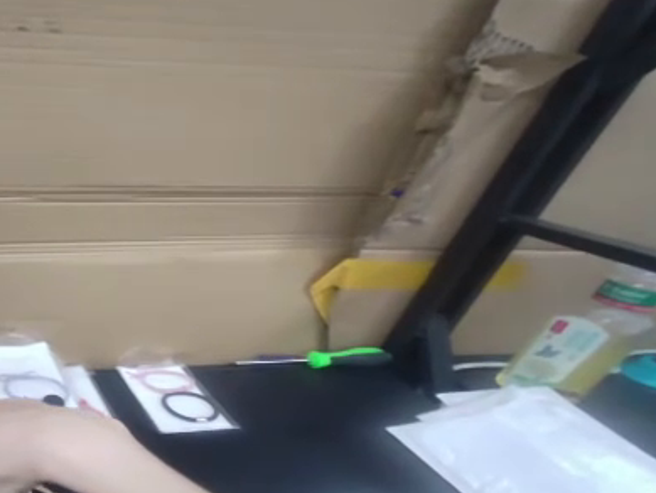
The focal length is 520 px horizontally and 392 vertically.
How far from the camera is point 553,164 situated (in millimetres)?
617

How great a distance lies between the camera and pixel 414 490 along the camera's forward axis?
19.71 inches

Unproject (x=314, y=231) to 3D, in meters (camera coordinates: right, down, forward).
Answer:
(-0.011, -0.020, 0.584)

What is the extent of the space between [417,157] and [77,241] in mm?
329

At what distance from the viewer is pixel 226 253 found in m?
0.530

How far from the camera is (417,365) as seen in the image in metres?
0.683

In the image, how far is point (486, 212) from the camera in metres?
0.621

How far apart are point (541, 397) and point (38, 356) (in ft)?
1.591

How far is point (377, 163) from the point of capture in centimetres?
58.0

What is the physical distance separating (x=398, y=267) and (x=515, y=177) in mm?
132

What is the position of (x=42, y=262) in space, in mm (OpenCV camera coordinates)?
(-222, 12, 415)

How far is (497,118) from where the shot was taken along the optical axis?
57.3 centimetres

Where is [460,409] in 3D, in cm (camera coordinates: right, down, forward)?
(11.3, 20.4, 61.6)

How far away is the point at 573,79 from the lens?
0.574 meters

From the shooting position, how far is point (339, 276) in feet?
2.033
